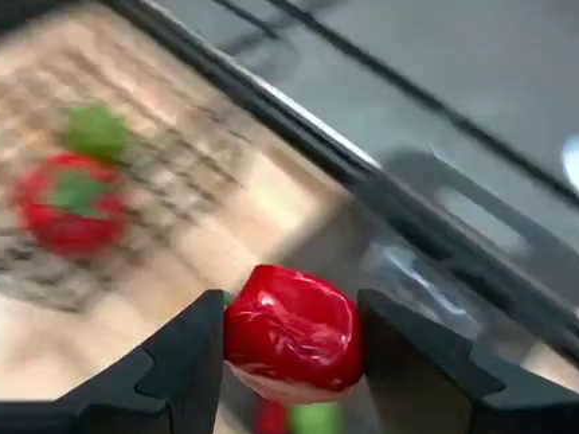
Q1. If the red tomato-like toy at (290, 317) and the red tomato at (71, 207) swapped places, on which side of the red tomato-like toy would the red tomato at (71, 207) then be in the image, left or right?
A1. right

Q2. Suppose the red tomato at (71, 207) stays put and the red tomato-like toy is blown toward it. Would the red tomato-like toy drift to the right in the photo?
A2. no

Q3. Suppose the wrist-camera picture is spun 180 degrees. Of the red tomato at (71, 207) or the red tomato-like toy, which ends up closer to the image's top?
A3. the red tomato-like toy

